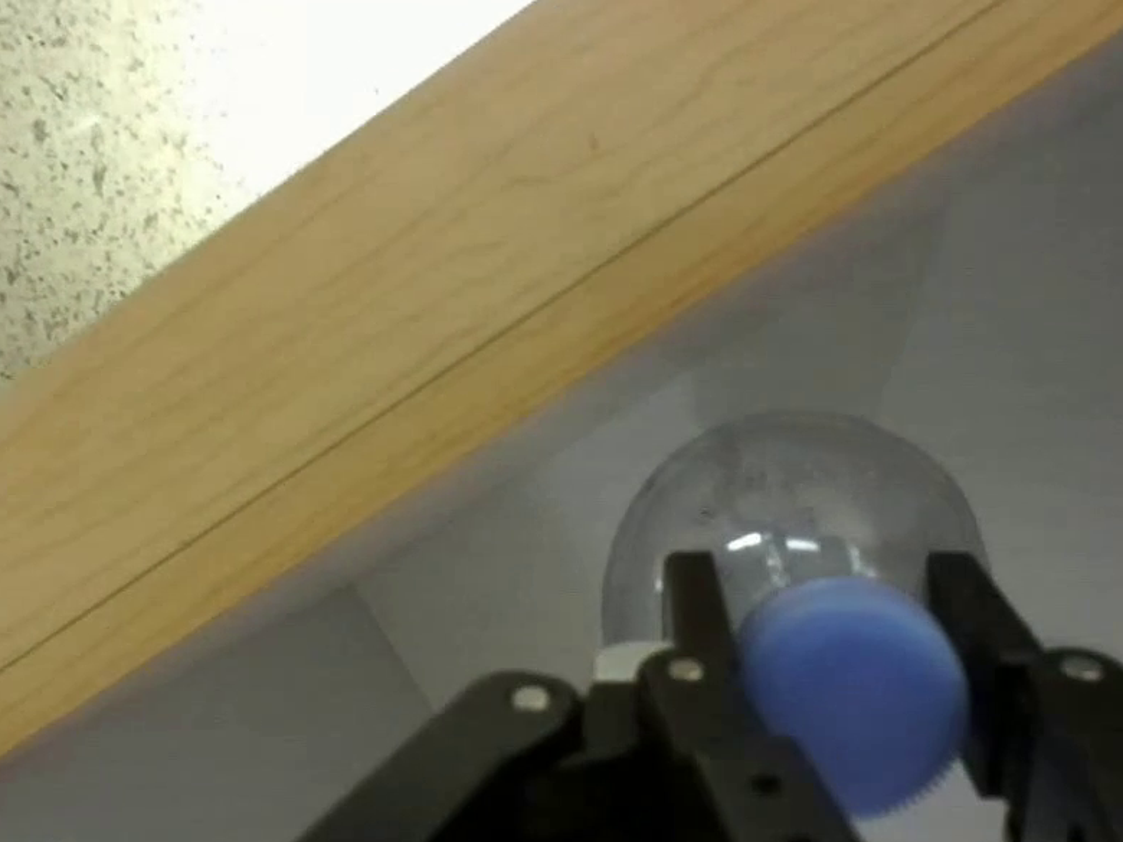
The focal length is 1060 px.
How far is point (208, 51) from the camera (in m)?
0.496
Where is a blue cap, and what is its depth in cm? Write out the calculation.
Position in the image: (855, 685)
Edge pixels: (776, 593), (943, 772)
Size in pixels = sqrt((943 - 776)**2 + (772 - 593)**2) = 245 px
Actual size ~ 3.3 cm
Distance = focal length * actual size / size in pixels = 1060 * 3.3 / 245 = 14.3 cm
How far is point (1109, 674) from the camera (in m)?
0.125
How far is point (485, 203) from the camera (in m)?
0.209
